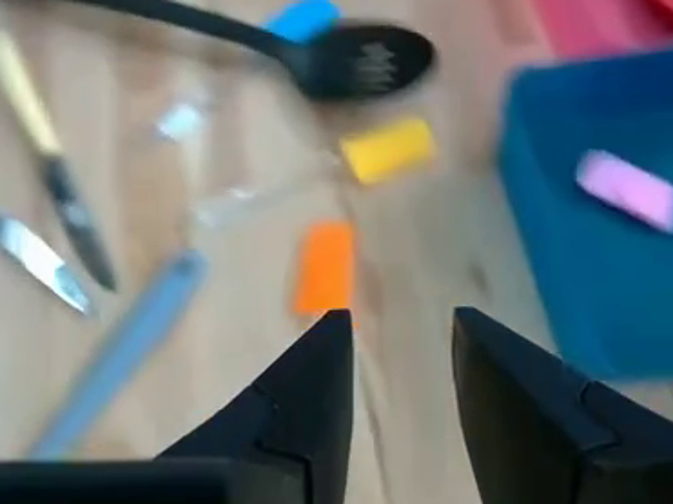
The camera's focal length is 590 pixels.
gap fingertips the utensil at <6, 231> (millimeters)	345
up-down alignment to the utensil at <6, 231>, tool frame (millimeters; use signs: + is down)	69
